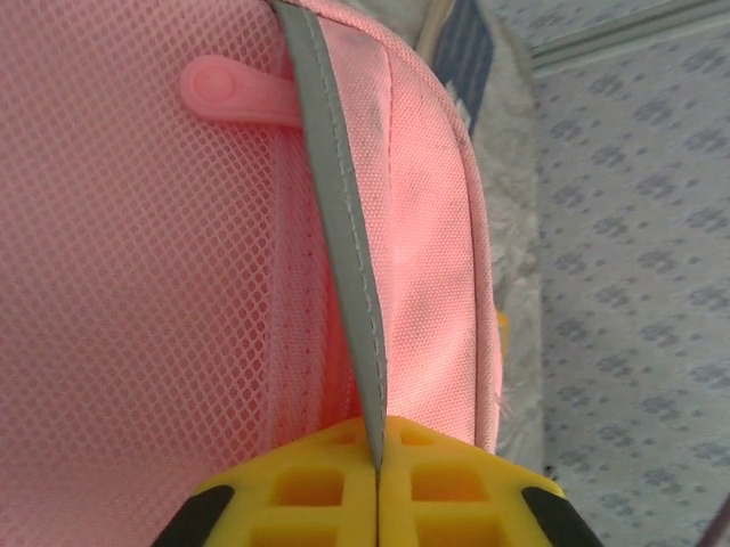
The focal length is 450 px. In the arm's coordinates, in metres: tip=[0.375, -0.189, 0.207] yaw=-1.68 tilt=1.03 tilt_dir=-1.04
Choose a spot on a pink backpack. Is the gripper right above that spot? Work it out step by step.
Pink backpack: pixel (176, 341)
Spot straight below the gripper: (72, 372)
Error right in the picture ~ -0.028 m, ignoring height (the point only appears right of the landing spot because of the viewpoint)
Error up in the picture ~ 0.021 m
Picture right, in the arm's axes = (cos(yaw), sin(yaw)) = (cos(-1.68), sin(-1.68)) = (-0.109, -0.994)
Picture up, in the arm's axes = (-sin(yaw), cos(yaw)) = (0.994, -0.109)
Move = error right * picture right + error up * picture up = -0.028 * (-0.109, -0.994) + 0.021 * (0.994, -0.109) = (0.024, 0.026) m
Target = tip + move = (0.375, -0.189) + (0.024, 0.026) = (0.399, -0.163) m
Distance to move = sqrt(0.024**2 + 0.026**2) = 0.035 m
Lined up (within 0.02 m)? 0.035 >= 0.02, so no
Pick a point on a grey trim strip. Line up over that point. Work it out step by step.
Grey trim strip: pixel (305, 50)
Spot straight below the gripper: (72, 372)
Error right in the picture ~ -0.020 m, ignoring height (the point only appears right of the landing spot because of the viewpoint)
Error up in the picture ~ 0.075 m
Picture right, in the arm's axes = (cos(yaw), sin(yaw)) = (cos(-1.68), sin(-1.68)) = (-0.109, -0.994)
Picture up, in the arm's axes = (-sin(yaw), cos(yaw)) = (0.994, -0.109)
Move = error right * picture right + error up * picture up = -0.020 * (-0.109, -0.994) + 0.075 * (0.994, -0.109) = (0.077, 0.012) m
Target = tip + move = (0.375, -0.189) + (0.077, 0.012) = (0.452, -0.177) m
Distance to move = sqrt(0.077**2 + 0.012**2) = 0.078 m
Lined up already (within 0.02 m)? 0.078 >= 0.02, so no
